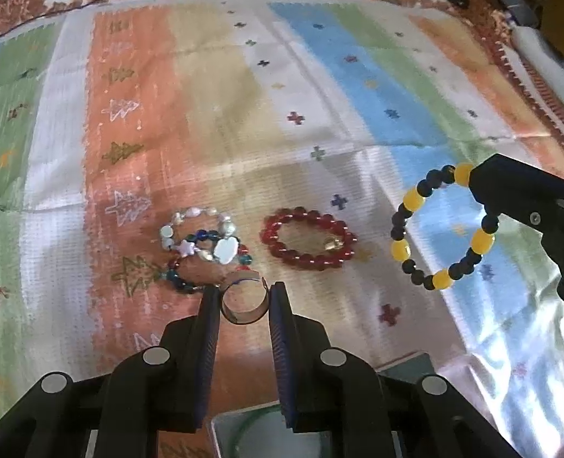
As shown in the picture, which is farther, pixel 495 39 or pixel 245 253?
pixel 495 39

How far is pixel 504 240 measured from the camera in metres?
0.34

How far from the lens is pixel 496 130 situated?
0.46m

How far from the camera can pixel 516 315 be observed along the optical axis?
29.0cm

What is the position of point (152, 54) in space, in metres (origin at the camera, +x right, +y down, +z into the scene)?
(-0.170, -0.236, 0.382)

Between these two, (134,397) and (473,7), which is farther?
(473,7)

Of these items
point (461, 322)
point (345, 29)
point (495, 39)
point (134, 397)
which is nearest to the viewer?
point (134, 397)

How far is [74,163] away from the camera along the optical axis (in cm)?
28.0

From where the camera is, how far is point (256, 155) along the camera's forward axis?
0.32 m

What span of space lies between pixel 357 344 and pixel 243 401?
9.9cm

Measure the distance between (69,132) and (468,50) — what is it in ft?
2.61

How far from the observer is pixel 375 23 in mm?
561

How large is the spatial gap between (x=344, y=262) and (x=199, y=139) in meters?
0.18

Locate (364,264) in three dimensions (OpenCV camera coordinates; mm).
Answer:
(73, 31, 287)

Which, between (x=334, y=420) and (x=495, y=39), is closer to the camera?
(x=334, y=420)

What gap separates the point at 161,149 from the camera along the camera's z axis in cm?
30.8

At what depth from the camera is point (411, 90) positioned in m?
0.45

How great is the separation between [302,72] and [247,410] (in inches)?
15.57

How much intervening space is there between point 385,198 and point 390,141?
0.295ft

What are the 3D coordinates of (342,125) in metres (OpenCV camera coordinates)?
(0.071, -0.117, 0.366)

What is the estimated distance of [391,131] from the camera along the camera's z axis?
383 millimetres

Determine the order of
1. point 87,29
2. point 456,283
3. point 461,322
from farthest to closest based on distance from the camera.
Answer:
point 87,29, point 456,283, point 461,322

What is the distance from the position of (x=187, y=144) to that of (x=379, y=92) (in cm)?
27.6
